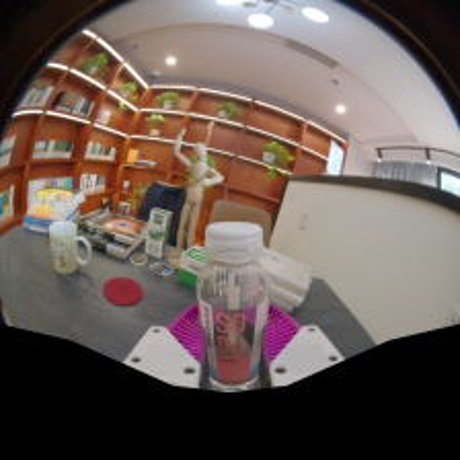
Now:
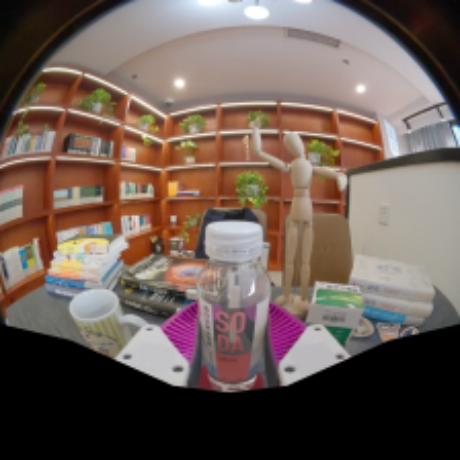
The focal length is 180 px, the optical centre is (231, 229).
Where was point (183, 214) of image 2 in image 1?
[136, 182]
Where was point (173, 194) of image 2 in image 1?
[131, 161]
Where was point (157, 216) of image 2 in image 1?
[112, 179]
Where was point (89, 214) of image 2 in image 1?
[56, 168]
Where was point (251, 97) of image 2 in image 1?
[230, 89]
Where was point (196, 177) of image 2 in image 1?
[155, 149]
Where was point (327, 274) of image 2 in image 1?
hidden
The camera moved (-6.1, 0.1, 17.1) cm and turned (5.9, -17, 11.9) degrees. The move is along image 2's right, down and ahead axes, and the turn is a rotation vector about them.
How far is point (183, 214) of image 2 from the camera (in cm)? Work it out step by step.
Match in image 1: (136, 182)
Lens distortion: too large to triangulate
Depth by eye ~ 234.5 cm
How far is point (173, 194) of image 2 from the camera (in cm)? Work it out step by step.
Match in image 1: (131, 161)
Lens distortion: too large to triangulate
Depth by eye ~ 219.2 cm
